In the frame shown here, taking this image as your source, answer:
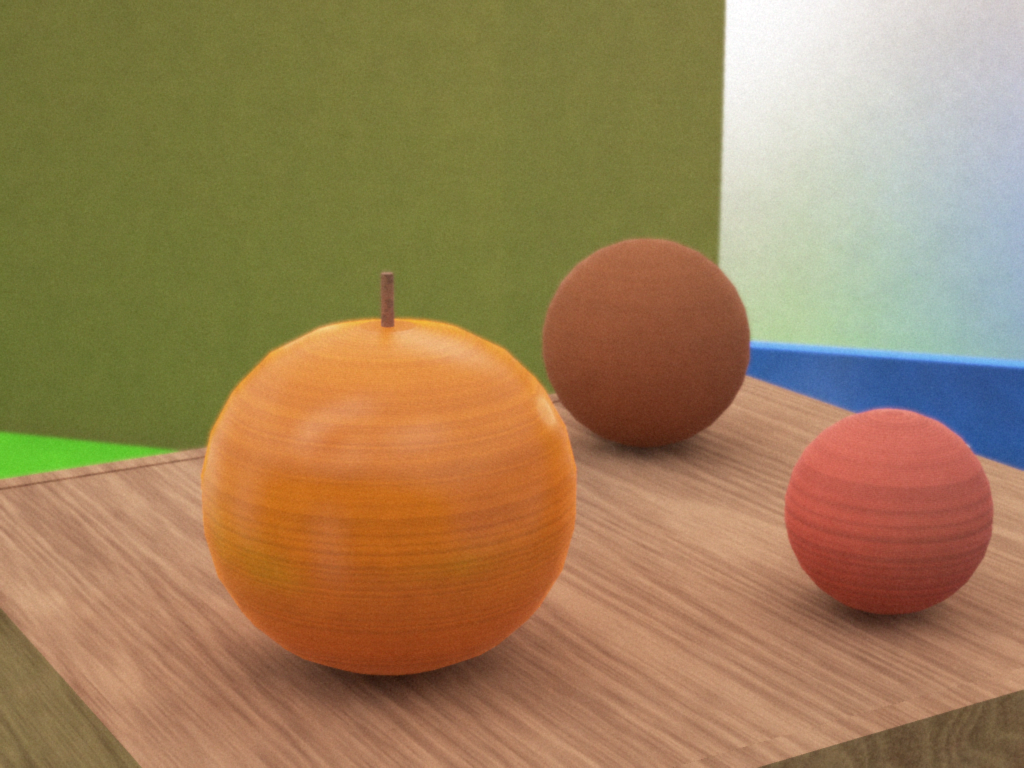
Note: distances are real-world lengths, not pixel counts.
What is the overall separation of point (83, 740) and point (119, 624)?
0.123 ft

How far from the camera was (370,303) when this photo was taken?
4.463m

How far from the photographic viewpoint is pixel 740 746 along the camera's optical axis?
32.4 cm

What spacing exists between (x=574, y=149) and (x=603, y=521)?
380.9 cm

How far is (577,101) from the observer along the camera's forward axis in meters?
4.177

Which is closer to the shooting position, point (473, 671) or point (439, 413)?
point (439, 413)

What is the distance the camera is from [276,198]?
4.476 metres

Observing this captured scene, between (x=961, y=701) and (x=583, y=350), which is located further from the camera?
(x=583, y=350)

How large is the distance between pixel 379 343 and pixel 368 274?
413.0 centimetres

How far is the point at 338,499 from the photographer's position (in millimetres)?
320

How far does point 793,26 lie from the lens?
9.575 feet

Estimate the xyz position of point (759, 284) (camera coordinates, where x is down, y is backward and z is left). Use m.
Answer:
(-0.165, -3.037, -0.410)

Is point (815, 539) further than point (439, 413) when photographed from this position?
Yes

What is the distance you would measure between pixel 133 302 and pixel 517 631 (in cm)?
441.3

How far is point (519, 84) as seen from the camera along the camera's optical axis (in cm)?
421.1

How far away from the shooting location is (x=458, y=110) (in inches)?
168.21

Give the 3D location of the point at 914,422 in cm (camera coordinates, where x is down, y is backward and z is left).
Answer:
(0.8, -37.3, -8.2)

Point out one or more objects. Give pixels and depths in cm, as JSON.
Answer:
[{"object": "ball", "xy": [646, 342], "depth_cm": 47.2}]
